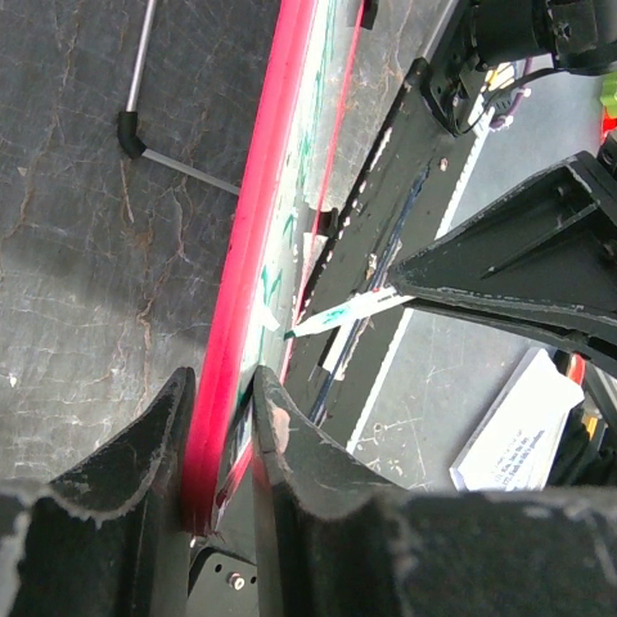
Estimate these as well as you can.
Measured only along the gripper's pointing direction, how far away from the fingertips is the marker? Use centimeters. Just the number. 7.8
Measure the sideways offset of the marker from the jaws. Use centimeters. Just the number. Positive means right. +6.8
